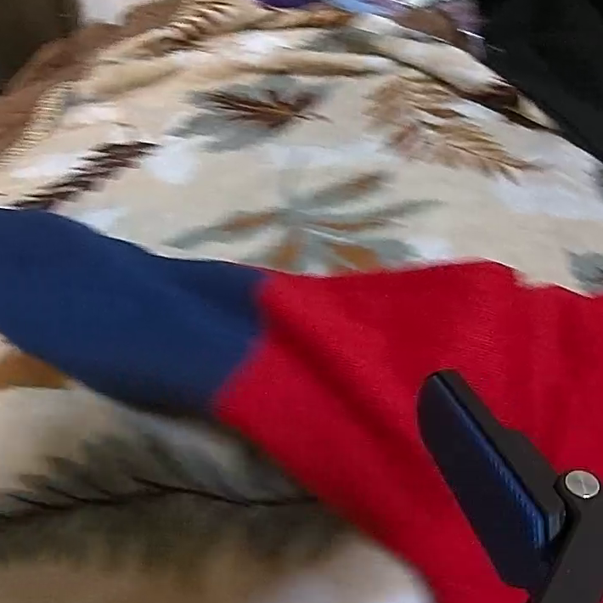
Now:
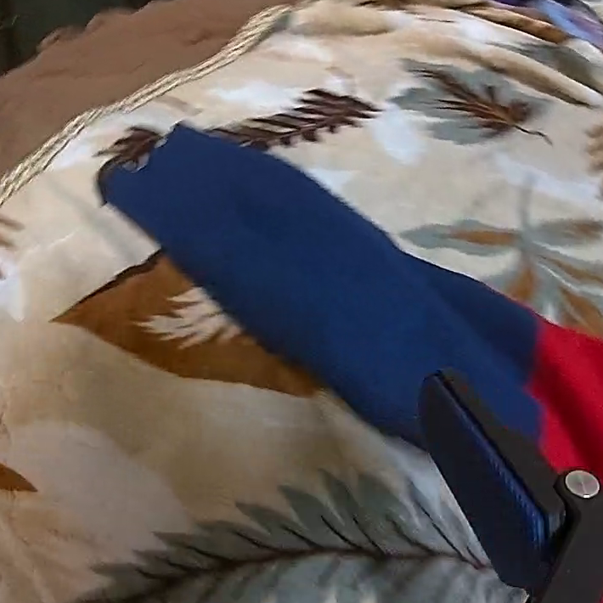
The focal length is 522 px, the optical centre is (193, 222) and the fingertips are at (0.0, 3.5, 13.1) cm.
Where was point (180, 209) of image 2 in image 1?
out of view
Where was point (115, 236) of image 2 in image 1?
out of view
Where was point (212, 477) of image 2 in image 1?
out of view
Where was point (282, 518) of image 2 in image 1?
[47, 481]
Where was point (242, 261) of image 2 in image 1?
[14, 298]
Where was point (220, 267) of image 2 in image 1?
[2, 309]
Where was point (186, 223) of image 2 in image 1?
out of view
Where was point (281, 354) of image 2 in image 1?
[45, 360]
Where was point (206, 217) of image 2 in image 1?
out of view
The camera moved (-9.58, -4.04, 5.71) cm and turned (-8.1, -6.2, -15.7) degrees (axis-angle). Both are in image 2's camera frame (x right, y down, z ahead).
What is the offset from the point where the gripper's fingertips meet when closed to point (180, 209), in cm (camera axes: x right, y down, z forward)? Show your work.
Same point in image 1: out of view, so can't triangulate
Estimated depth ≈ 26.3 cm
Right of the camera = (x - centre x) × depth / focal length = (180 - 193) × 26.3 / 522 = -0.7 cm
Down from the camera = (y - centre y) × depth / focal length = (209 - 222) × 26.3 / 522 = -0.7 cm
Offset = (right, down, depth) - fingertips = (-0.7, -0.7, 26.3) - (0.0, 3.5, 13.1) = (-0.7, -4.2, 13.2) cm
Between the fingers? no
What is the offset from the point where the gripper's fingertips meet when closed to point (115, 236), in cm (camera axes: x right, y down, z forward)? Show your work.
Same point in image 1: out of view, so can't triangulate
Estimated depth ≈ 25.8 cm
Right of the camera = (x - centre x) × depth / focal length = (115 - 193) × 25.8 / 522 = -3.9 cm
Down from the camera = (y - centre y) × depth / focal length = (236 - 222) × 25.8 / 522 = 0.7 cm
Offset = (right, down, depth) - fingertips = (-3.9, 0.7, 25.8) - (0.0, 3.5, 13.1) = (-3.9, -2.8, 12.7) cm
Between the fingers? no
